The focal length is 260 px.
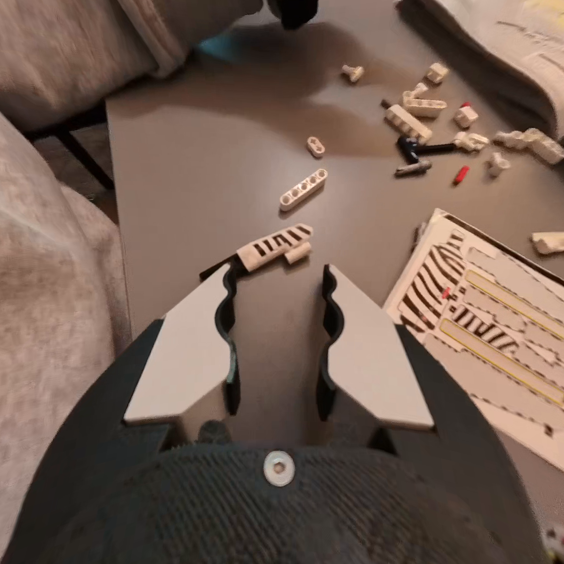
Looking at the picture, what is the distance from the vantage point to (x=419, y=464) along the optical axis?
2.09 inches

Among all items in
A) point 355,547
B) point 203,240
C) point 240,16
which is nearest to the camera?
point 355,547

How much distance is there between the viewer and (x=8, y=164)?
0.487 feet

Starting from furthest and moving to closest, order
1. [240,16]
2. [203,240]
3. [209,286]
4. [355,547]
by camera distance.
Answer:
[240,16] → [203,240] → [209,286] → [355,547]

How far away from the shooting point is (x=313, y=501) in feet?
0.146

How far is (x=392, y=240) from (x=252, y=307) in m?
0.101

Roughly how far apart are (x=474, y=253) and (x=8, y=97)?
338 mm

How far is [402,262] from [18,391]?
20.5 centimetres

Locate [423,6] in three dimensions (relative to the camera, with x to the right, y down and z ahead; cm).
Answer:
(12.5, -24.2, 23.6)

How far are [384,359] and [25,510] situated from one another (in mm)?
85

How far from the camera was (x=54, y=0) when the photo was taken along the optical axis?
0.168 meters

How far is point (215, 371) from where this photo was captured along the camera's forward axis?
0.238 feet

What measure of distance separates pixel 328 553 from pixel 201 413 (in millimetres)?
38

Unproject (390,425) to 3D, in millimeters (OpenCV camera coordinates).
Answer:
(26, 34, 61)

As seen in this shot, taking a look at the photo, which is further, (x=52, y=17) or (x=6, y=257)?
(x=52, y=17)

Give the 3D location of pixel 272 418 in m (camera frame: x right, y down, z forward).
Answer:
(-0.005, 0.072, 0.136)

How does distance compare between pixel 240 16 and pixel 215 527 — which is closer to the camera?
pixel 215 527

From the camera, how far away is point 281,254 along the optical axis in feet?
0.538

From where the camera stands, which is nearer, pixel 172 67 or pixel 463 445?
pixel 463 445

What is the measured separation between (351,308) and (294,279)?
0.066m

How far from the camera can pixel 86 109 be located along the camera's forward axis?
0.206m

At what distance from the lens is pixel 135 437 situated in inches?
2.26

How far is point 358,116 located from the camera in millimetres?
205
